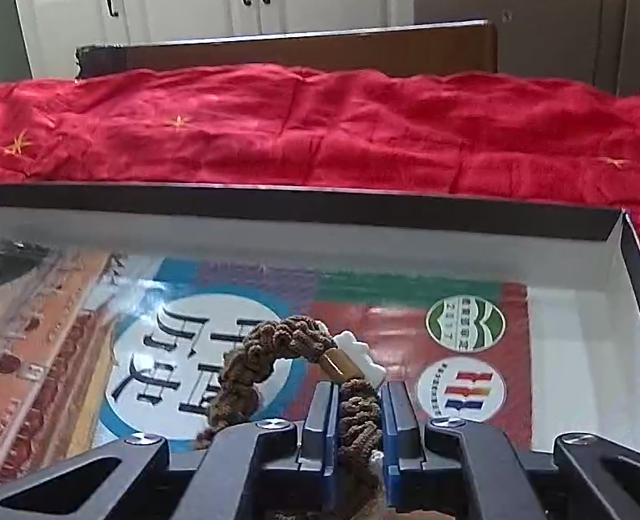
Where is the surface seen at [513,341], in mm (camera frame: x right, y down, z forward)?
(70, 30, 210)

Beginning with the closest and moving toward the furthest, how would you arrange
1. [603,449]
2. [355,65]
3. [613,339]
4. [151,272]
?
[603,449] → [613,339] → [151,272] → [355,65]

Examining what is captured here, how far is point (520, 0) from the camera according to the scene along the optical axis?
110.8cm

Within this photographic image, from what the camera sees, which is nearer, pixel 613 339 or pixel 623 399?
pixel 623 399

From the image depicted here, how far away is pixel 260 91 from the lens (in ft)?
1.40

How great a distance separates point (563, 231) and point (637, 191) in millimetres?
105

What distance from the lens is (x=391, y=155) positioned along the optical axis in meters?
0.34

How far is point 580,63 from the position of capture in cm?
114.5

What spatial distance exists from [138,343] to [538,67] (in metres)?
1.17

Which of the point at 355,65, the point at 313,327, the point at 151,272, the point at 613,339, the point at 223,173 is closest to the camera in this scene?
the point at 313,327

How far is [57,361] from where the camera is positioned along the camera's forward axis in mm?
224

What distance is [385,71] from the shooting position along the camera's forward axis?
0.57 m

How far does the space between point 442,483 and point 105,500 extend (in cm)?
5.1

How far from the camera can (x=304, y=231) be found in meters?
0.25

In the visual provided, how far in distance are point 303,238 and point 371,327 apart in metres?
0.05

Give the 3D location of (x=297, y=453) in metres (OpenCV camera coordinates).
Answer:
(-0.004, 0.033, 0.098)

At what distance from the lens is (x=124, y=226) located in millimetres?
273

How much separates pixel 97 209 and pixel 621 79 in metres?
1.20

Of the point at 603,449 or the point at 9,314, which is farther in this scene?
the point at 9,314

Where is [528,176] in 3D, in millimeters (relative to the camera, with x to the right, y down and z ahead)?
(115, -47, 318)

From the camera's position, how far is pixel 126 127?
0.41 metres

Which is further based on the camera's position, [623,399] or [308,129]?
[308,129]

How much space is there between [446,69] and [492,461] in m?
0.52
